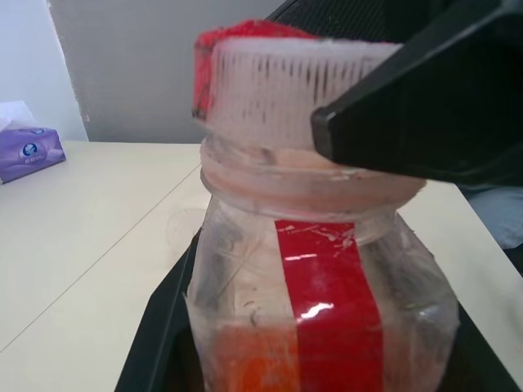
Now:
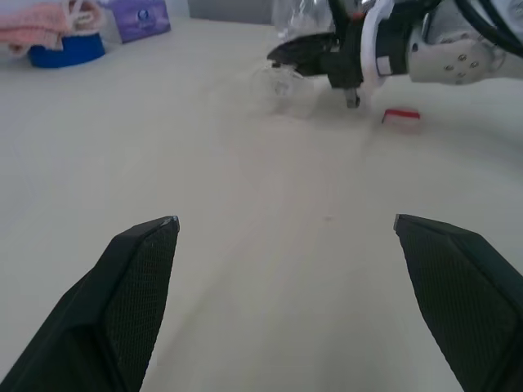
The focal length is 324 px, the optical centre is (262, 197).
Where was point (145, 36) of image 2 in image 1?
[34, 171]
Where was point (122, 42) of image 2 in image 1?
[3, 182]
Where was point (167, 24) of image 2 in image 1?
[62, 155]
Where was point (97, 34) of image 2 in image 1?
out of view
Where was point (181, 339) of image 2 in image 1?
out of view
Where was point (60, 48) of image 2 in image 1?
out of view
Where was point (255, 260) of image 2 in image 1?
out of view
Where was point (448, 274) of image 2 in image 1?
on the gripper
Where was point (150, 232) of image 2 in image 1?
on the gripper
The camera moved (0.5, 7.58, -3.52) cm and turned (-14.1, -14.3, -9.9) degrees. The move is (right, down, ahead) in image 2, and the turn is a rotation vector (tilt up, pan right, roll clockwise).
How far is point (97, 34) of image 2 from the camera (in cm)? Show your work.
Match in image 1: out of view, so can't triangulate
Estimated depth ≈ 53.4 cm
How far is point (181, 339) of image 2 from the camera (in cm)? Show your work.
Match in image 1: out of view, so can't triangulate
Estimated depth ≈ 15.7 cm
